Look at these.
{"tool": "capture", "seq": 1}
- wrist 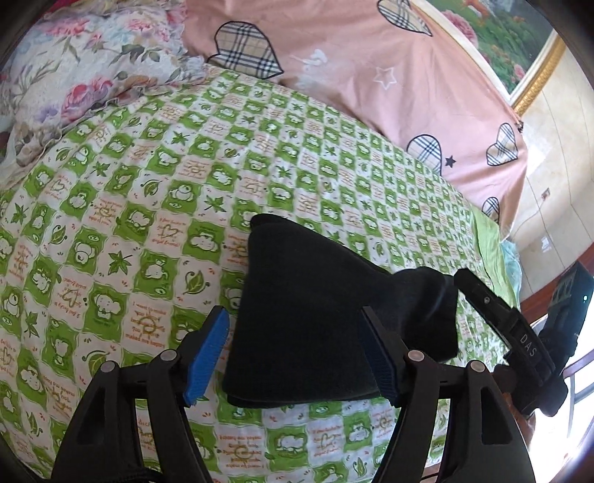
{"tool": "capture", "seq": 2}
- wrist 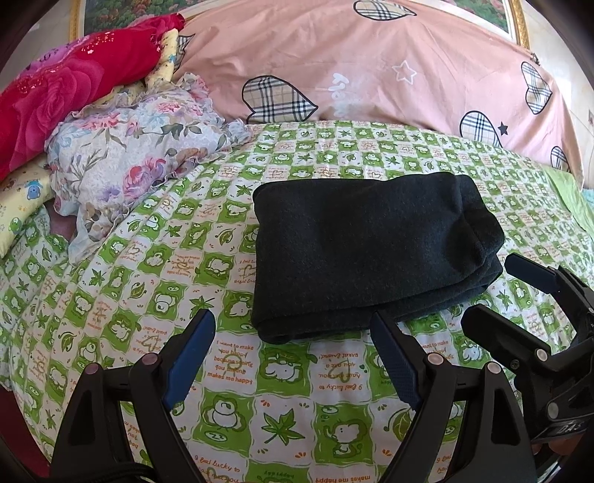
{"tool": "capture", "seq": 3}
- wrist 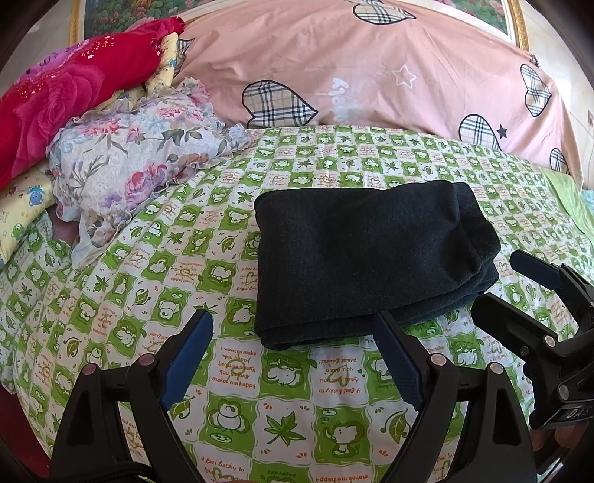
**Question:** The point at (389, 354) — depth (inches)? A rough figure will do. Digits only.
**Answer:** 3

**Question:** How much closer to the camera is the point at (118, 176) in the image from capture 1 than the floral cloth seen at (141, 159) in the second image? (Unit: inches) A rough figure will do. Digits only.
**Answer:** 4

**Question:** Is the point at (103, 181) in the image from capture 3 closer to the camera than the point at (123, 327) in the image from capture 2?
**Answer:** no

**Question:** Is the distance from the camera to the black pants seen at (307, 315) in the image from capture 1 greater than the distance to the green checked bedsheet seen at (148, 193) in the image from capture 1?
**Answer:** no

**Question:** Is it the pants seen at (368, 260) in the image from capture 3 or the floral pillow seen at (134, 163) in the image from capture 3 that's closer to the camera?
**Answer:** pants

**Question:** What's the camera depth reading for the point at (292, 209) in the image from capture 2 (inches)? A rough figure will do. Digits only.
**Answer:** 7

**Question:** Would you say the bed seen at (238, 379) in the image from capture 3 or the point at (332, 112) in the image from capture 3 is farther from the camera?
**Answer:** point at (332, 112) in the image from capture 3

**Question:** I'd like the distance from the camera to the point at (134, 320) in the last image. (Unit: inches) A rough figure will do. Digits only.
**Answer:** 7

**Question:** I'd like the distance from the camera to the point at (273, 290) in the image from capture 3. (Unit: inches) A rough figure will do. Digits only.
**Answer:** 6

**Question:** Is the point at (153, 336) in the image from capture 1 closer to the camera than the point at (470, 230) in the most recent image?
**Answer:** yes

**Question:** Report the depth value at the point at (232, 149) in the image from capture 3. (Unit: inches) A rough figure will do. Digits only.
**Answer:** 18

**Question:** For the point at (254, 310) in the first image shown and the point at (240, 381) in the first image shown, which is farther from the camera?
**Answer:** point at (254, 310) in the first image shown

